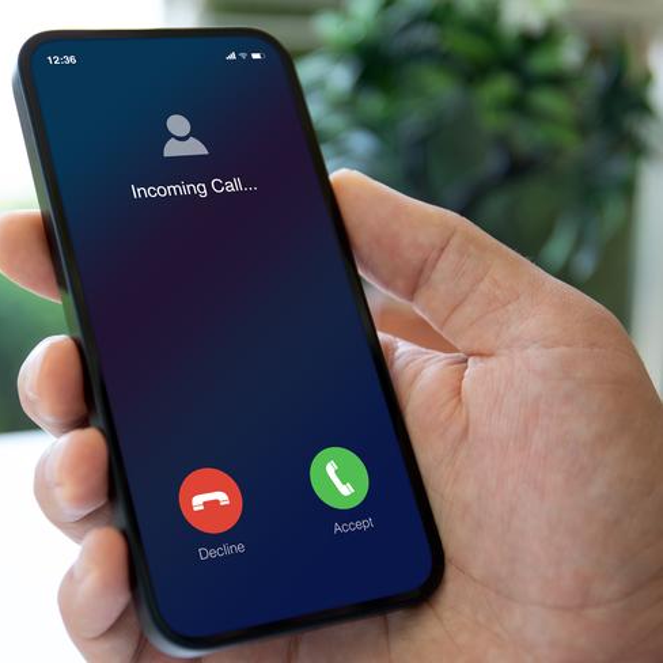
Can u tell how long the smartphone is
145 mm
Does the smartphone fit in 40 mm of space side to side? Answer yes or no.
no
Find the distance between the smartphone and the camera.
348 mm
